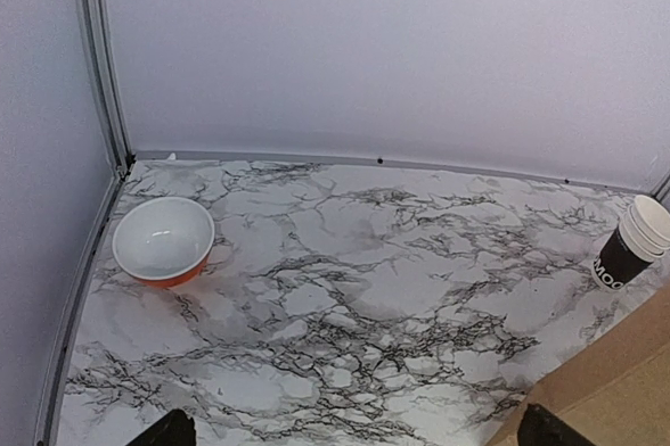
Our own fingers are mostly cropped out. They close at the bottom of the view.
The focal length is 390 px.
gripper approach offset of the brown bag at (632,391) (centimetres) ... 5.9
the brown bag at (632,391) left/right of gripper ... right
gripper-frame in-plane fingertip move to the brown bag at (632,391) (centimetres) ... right: 16.8 / down: 7.3
